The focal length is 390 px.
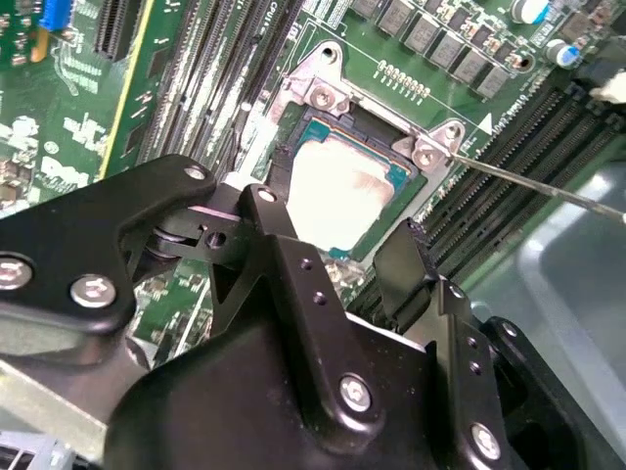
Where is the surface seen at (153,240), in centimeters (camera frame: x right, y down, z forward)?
(-3.9, 0.2, 9.6)

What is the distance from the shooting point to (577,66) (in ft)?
0.420

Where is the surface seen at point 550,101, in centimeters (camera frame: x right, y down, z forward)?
(8.7, -4.8, 14.0)

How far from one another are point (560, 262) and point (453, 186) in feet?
0.179

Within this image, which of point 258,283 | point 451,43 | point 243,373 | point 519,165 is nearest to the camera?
point 243,373

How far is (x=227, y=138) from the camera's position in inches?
6.02

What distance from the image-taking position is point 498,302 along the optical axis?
0.179m

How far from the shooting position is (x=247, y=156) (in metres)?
0.157

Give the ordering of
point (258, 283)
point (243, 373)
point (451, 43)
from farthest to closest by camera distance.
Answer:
point (451, 43), point (258, 283), point (243, 373)

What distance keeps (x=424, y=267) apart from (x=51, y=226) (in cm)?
10.1

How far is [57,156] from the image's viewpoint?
16.2 cm

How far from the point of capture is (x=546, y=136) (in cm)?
14.7

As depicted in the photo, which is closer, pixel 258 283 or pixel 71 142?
pixel 258 283

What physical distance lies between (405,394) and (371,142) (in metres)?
0.100

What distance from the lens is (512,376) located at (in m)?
0.099

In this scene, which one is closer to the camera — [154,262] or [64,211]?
[64,211]

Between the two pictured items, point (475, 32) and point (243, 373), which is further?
point (475, 32)

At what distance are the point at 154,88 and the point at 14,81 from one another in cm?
5.9

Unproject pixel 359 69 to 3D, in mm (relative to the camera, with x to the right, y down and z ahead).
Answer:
(17, -59, 138)

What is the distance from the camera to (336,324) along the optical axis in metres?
0.074

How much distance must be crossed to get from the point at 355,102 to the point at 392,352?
9.1cm

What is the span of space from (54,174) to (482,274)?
0.203 m

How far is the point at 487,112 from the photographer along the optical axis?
0.146m
